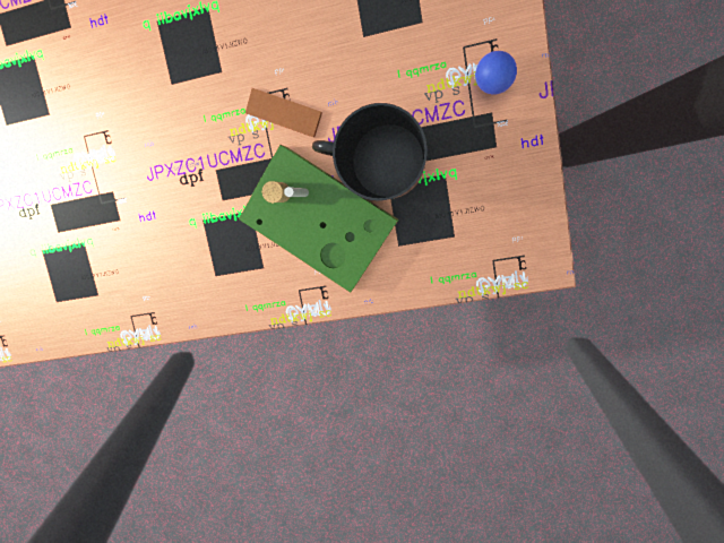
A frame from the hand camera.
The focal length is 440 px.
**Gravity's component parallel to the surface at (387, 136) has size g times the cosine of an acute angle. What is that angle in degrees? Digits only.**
90

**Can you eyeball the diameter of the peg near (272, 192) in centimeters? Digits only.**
2.2

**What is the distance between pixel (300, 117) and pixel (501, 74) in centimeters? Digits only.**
21.3

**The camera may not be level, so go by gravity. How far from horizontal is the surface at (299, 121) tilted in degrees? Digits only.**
0

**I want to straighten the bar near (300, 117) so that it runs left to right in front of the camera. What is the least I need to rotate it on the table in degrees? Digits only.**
19

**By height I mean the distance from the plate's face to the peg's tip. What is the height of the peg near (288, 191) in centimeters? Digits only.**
5.7

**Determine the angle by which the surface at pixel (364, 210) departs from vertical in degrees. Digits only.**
90

